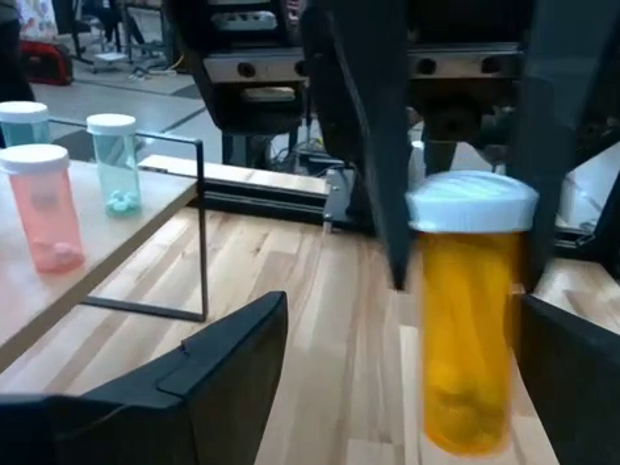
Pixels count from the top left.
<question>sideways move needed to align with the pink bottle at pixel column 33, row 163? No need to be exact. Answer in a sentence.</question>
<answer>To line the gripper up with the pink bottle at pixel column 33, row 163, it needs to move 16 cm to the left.</answer>
<question>Say how the jaws should travel, in their own frame, to arrive at the orange medicine bottle at pixel column 472, row 205. No need to be exact. Answer in a sentence.</question>
<answer>The arm brings its fingertips to the orange medicine bottle at pixel column 472, row 205 by translating the gripper 1 cm to the right, 3 cm up and 1 cm back.</answer>
<question>how far till the fingertips are even with the pink bottle at pixel column 33, row 163
No need to be exact. Answer in a sentence.</question>
<answer>Only counting the approach direction, the pink bottle at pixel column 33, row 163 is forward of the fingertip plane by 10 cm.</answer>
<question>In the gripper's frame of reference, is the pink bottle at pixel column 33, row 163 up or down from the jaws' axis, and how much? No need to be exact. Answer in a sentence.</question>
<answer>The gripper's vertical error to the pink bottle at pixel column 33, row 163, expressed in its own frame, is 2 cm up.</answer>
